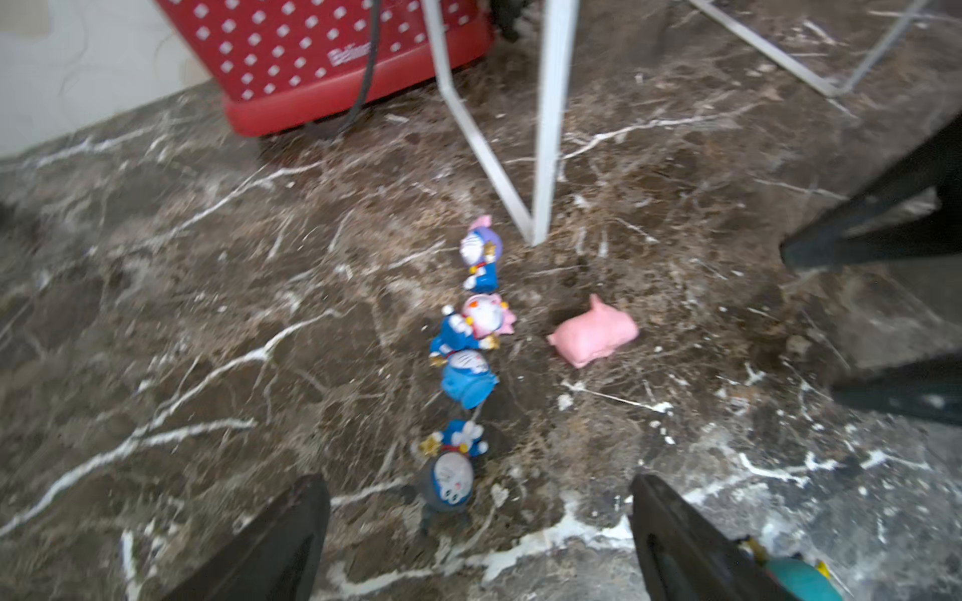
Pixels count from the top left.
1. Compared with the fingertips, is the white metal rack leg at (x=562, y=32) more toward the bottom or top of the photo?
top
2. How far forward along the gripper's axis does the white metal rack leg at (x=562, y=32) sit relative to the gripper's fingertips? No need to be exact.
0.10 m
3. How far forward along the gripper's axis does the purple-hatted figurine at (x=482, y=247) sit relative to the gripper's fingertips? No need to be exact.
0.16 m
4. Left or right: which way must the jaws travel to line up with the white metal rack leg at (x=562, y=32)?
right
